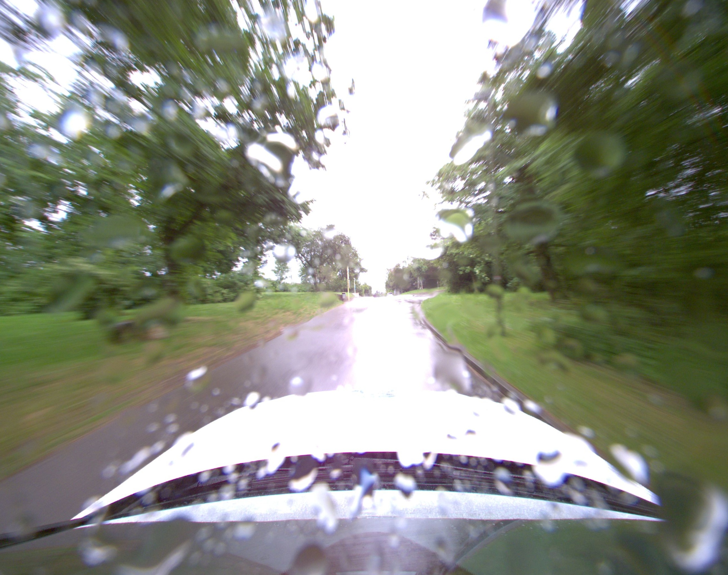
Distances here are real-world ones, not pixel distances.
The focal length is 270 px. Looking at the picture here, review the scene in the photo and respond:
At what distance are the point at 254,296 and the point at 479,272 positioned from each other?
1637cm

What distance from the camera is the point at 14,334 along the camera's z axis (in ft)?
21.4

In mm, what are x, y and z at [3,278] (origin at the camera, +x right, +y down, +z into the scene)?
(-14357, -297, 10706)

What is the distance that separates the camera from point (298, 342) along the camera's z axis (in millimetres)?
7347

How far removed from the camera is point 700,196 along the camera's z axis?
2.55 m

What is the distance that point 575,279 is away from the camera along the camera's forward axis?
13477mm

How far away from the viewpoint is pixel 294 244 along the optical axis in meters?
22.1

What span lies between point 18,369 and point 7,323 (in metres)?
7.51

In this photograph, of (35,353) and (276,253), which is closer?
(35,353)

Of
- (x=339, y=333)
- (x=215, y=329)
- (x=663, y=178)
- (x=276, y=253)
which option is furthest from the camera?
(x=276, y=253)

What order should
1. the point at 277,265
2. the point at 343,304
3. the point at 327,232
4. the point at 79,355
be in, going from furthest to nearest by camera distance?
the point at 277,265, the point at 327,232, the point at 343,304, the point at 79,355

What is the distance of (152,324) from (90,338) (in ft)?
4.19

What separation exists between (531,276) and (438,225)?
902 centimetres

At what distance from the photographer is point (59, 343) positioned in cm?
554

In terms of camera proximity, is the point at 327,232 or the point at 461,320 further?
the point at 327,232

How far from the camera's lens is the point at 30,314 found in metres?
10.2

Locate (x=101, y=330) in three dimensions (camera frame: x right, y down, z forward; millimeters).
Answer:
(-6669, 1094, 6785)

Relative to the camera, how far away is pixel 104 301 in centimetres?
930

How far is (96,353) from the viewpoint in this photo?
494 cm

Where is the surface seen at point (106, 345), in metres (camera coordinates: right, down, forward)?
(-5.25, 1.18, 5.45)

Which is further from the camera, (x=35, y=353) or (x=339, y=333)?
(x=339, y=333)

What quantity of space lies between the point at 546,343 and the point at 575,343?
39 cm

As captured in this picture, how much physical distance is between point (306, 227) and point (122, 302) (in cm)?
1592
